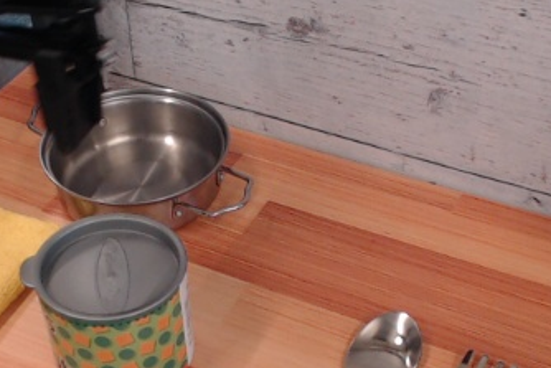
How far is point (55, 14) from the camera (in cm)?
37.1
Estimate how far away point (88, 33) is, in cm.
37.8
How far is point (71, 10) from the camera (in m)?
0.369
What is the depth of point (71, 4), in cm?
37.2
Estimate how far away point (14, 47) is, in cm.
39.5
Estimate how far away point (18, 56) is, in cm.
39.7
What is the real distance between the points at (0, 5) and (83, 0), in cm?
3.1
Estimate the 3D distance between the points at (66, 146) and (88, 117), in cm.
1.9
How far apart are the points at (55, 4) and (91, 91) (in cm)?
5.0
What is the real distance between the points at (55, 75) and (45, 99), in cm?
1.5
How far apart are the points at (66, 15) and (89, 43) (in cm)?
1.5
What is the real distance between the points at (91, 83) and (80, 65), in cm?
2.5
